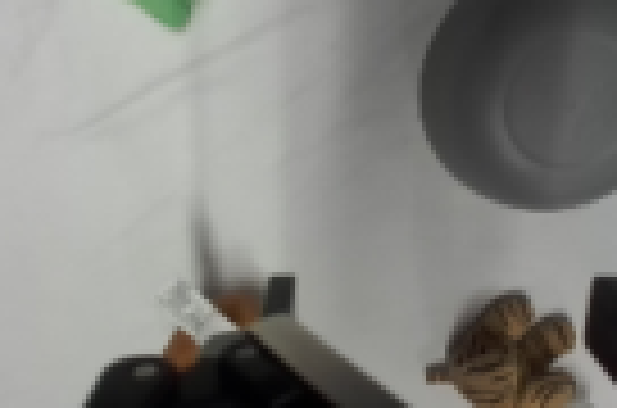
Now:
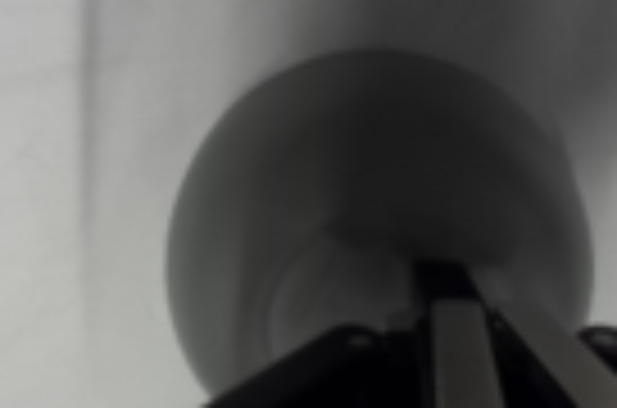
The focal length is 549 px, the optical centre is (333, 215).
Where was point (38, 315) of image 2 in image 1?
[337, 144]
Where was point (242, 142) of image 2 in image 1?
[473, 18]
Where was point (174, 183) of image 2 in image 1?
[419, 55]
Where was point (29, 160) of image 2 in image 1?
[337, 49]
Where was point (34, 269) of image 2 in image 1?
[336, 116]
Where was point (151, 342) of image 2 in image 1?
[403, 156]
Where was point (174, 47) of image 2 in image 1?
out of view
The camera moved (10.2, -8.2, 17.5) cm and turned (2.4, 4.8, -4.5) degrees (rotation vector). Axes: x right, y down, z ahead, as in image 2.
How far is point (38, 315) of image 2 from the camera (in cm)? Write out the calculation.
In image 1: (337, 144)
Lens distortion: small
Corrected for the turn = (337, 144) rotated by (-2.4, -4.8, 4.5) degrees = (296, 166)
Shift in x = 296 − 38 = 258 px
Pixels from centre = 296 − 333 = -37 px
Depth = (focal length × move right − pixels from centre × move ahead) / shift = (549 × 10.2 − (-37) × 17.5) / 258 = (5599.8 − (-647.5)) / 258 = 6247.3 / 258 = 24.2 cm
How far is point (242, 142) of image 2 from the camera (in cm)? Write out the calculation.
In image 1: (473, 18)
Lens distortion: small
Corrected for the turn = (473, 18) rotated by (-2.4, -4.8, 4.5) degrees = (437, 56)
Shift in x = 437 − 242 = 195 px
Pixels from centre = 437 − 333 = 104 px
Depth = (focal length × move right − pixels from centre × move ahead) / shift = (549 × 10.2 − 104 × 17.5) / 195 = (5599.8 − 1820) / 195 = 3779.8 / 195 = 19.4 cm
